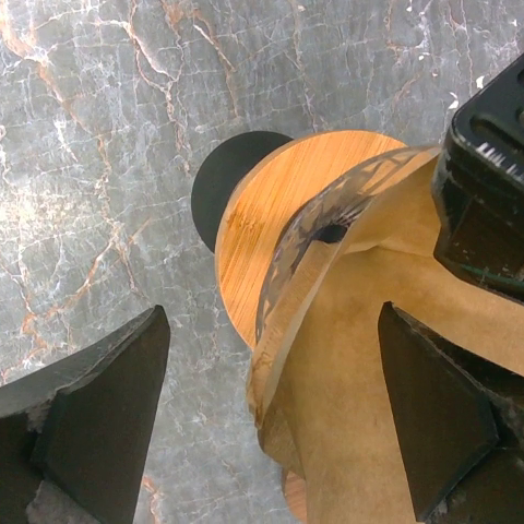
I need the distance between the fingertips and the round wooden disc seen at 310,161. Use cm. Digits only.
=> 5.8
